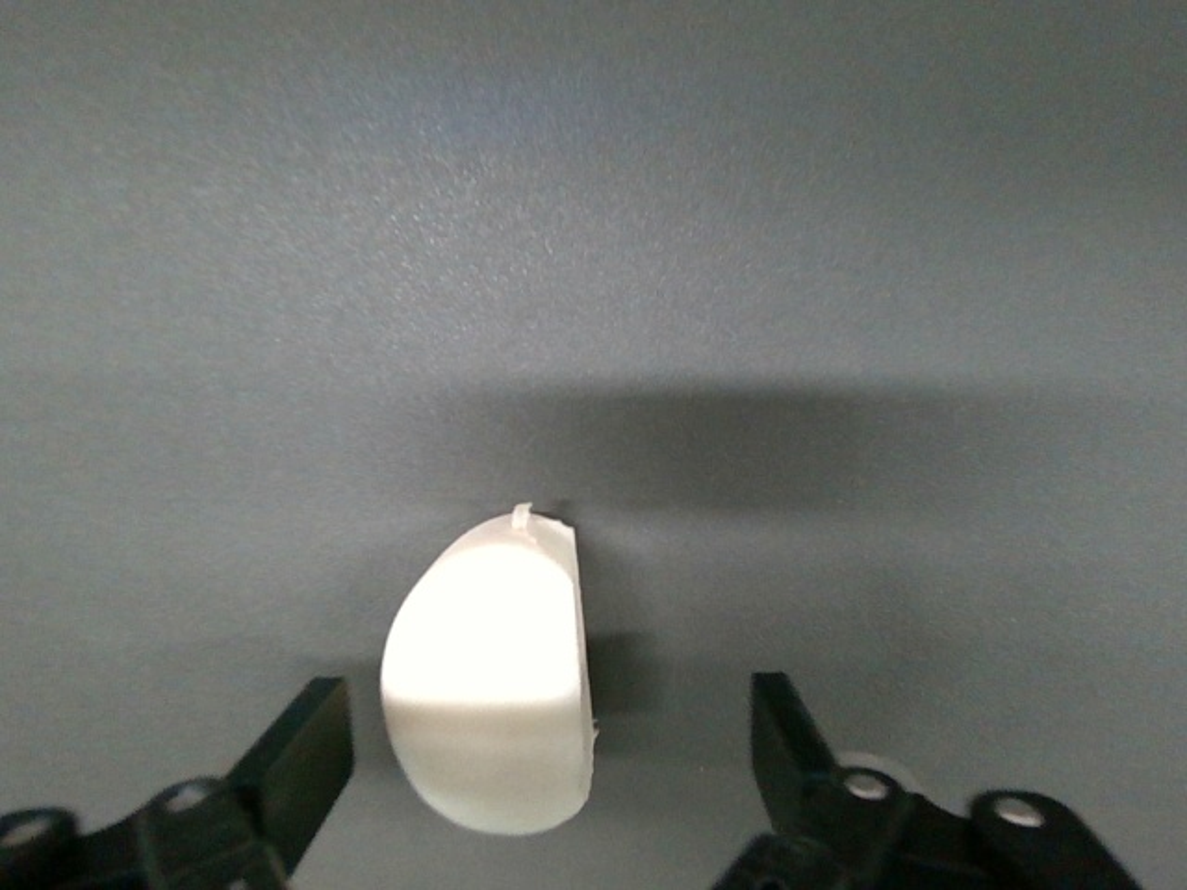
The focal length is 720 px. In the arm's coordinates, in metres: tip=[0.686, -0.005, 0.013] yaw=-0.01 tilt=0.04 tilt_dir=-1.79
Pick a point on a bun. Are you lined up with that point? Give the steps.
Bun: at (486, 696)
Going straight down, the gripper lands at: (554, 724)
Gap right in the picture ≈ -0.011 m
Gap up in the picture ≈ 0.018 m
Picture right, in the arm's axes = (cos(yaw), sin(yaw)) = (cos(-0.01), sin(-0.01)) = (1.000, -0.010)
Picture up, in the arm's axes = (-sin(yaw), cos(yaw)) = (0.010, 1.000)
Move = gap right * picture right + gap up * picture up = -0.011 * (1.000, -0.010) + 0.018 * (0.010, 1.000) = (-0.011, 0.018) m
New position = tip + move = (0.686, -0.005) + (-0.011, 0.018) = (0.675, 0.013) m
Length of the move = sqrt((-0.011)^2 + 0.018^2) = 0.021 m
Lined up (within 0.02 m)? 0.021 >= 0.02, so no
